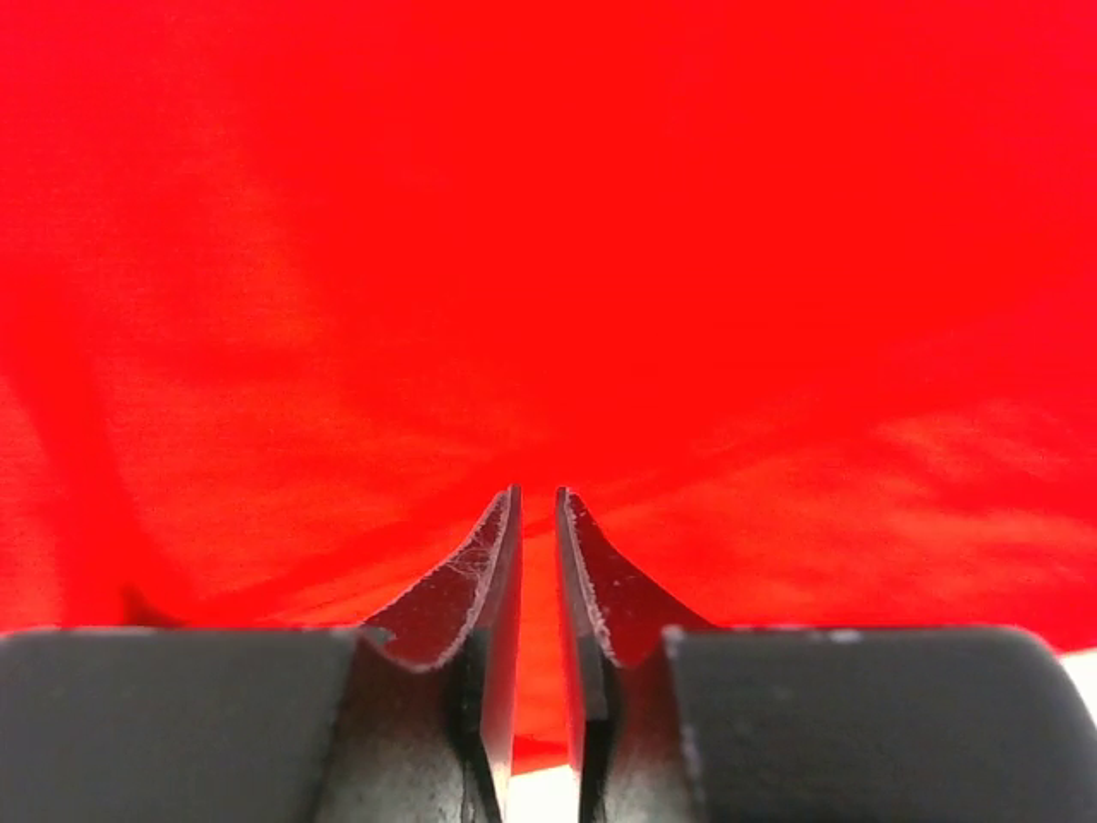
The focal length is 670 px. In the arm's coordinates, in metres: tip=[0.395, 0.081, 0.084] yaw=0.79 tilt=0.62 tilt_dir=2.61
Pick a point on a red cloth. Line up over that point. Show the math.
Red cloth: pixel (732, 270)
Spot straight below the gripper: (575, 423)
Offset right in the picture ≈ 0.045 m
Offset up in the picture ≈ 0.048 m
Picture right, in the arm's axes = (cos(yaw), sin(yaw)) = (cos(0.79), sin(0.79)) = (0.704, 0.710)
Picture up, in the arm's axes = (-sin(yaw), cos(yaw)) = (-0.710, 0.704)
Move = offset right × picture right + offset up × picture up = 0.045 × (0.704, 0.710) + 0.048 × (-0.710, 0.704) = (-0.002, 0.066) m
Target = tip + move = (0.395, 0.081) + (-0.002, 0.066) = (0.393, 0.147) m
Length of the move = √((-0.002)² + 0.066²) = 0.066 m
Already lined up (within 0.02 m)? 0.066 ≥ 0.02, so no
